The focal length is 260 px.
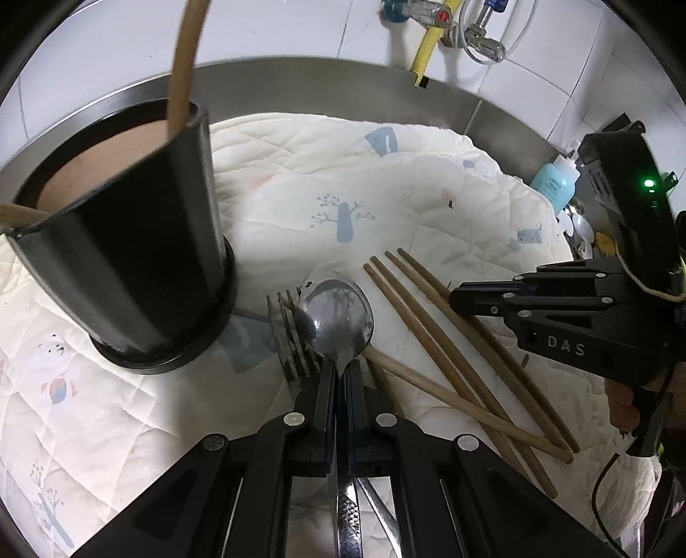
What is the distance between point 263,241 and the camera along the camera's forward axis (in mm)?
182

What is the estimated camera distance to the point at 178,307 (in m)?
0.103

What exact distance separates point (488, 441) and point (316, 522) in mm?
112

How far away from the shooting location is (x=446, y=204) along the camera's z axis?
0.258 metres

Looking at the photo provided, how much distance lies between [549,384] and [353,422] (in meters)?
0.189

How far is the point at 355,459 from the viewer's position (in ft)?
0.227

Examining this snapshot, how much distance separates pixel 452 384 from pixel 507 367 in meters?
0.053

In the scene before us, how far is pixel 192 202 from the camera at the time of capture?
8.3 cm

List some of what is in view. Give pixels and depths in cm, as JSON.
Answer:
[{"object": "spoon", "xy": [337, 318], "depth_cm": 10.1}, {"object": "black holder", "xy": [129, 258], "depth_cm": 6.5}]

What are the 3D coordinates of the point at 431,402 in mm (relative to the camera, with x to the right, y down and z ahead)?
(52, 62, 142)

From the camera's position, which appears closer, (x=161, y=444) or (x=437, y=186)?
(x=161, y=444)

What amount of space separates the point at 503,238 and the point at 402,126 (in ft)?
0.615

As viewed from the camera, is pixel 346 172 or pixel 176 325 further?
pixel 346 172

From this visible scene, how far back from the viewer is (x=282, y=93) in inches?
7.57

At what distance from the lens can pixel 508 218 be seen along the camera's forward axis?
10.70 inches

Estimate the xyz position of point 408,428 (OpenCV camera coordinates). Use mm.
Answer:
(21, 42, 76)

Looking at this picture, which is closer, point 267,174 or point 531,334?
point 531,334

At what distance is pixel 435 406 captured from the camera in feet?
0.463
